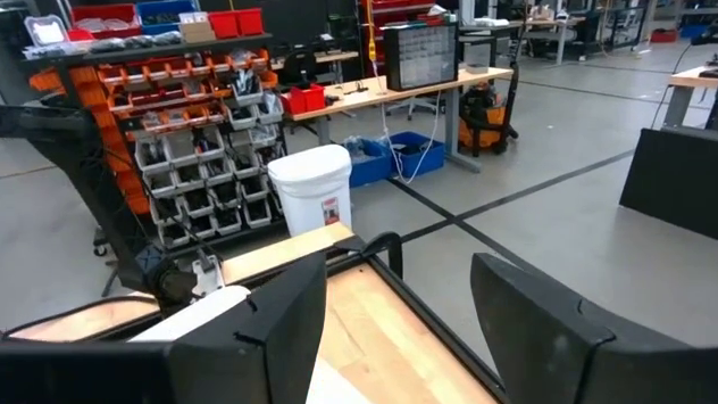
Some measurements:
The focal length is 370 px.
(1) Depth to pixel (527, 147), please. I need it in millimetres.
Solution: I'd say 3487 millimetres.
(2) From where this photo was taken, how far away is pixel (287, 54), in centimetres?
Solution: The depth is 375.6 centimetres.
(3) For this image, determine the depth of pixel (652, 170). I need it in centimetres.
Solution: Looks like 222.8 centimetres.
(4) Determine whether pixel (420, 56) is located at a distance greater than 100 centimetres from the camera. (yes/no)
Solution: Yes.
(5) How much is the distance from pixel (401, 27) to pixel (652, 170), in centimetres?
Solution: Roughly 181.7 centimetres.
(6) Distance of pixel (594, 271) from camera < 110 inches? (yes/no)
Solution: Yes.
